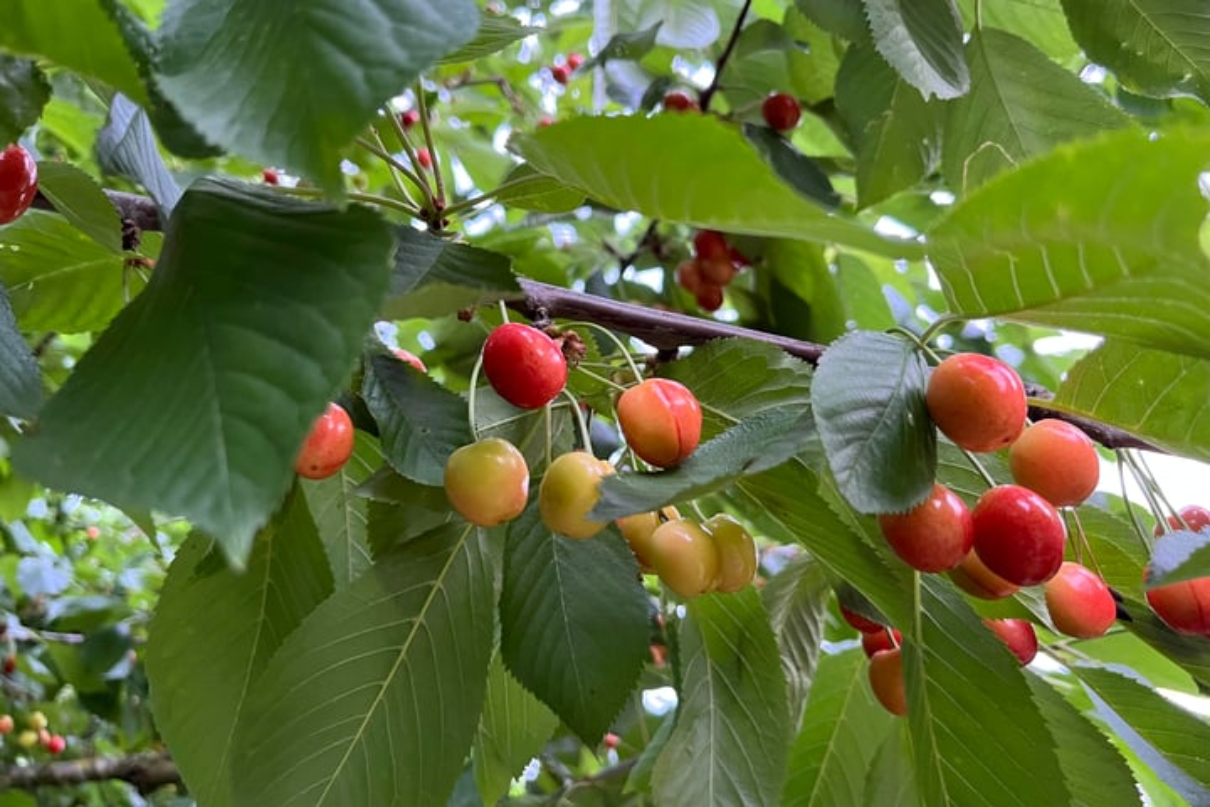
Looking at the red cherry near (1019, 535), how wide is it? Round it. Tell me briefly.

Around 0.02 meters across.

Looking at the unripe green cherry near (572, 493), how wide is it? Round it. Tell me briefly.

Around 0.02 meters across.

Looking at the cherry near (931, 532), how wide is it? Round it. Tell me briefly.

Around 0.02 meters across.

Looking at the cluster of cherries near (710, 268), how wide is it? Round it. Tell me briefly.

Around 0.03 meters across.

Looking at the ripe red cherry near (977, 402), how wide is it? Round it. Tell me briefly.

Around 0.02 meters across.

